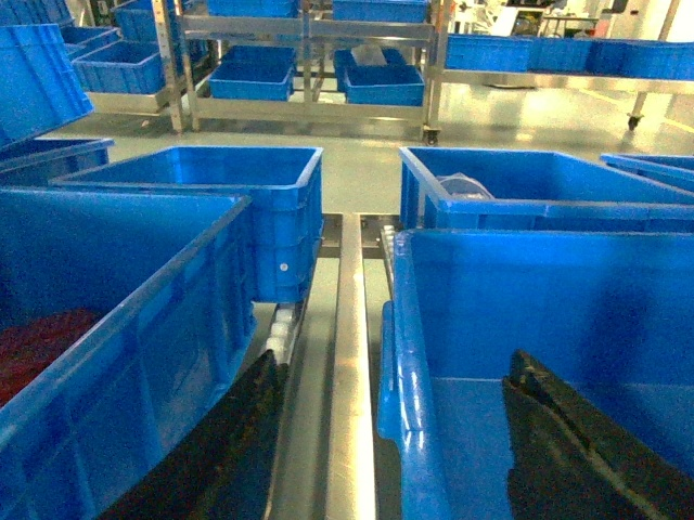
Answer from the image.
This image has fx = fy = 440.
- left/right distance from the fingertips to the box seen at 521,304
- Right by 146 millimetres
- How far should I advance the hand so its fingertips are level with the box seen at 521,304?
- 259 millimetres
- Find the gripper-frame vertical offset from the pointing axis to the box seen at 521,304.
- Down by 168 millimetres
